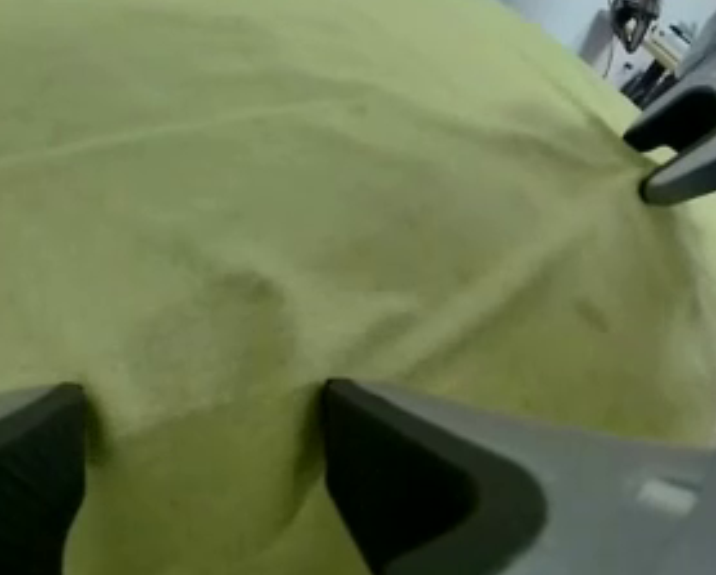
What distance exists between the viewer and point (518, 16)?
18.81 inches

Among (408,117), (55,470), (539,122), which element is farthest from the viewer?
(539,122)

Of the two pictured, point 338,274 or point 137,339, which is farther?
point 338,274

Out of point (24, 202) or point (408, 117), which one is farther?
point (408, 117)

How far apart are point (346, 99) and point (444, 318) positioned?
0.450 ft

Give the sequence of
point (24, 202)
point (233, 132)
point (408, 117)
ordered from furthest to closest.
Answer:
point (408, 117)
point (233, 132)
point (24, 202)

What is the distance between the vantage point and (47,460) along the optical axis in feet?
0.194

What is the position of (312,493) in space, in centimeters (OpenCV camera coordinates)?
(-1.2, 7.1, 13.2)

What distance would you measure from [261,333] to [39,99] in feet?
0.510

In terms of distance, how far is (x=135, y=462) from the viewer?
0.094 metres

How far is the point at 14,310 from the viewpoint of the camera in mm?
89

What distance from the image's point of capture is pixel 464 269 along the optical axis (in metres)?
0.179

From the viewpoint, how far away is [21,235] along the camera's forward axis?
0.100m

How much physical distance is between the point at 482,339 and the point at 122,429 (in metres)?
0.132

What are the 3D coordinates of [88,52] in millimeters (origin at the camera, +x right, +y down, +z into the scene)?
(-144, -131, 155)

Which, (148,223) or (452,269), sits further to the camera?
(452,269)

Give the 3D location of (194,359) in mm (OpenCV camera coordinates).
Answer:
(-47, 23, 111)

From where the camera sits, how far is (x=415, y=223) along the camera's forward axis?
0.182 m

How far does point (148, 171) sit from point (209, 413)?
98 millimetres

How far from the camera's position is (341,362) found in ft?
0.446

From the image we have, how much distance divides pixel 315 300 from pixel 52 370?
8.9 centimetres

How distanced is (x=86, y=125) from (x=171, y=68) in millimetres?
68

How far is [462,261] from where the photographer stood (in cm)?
18.1
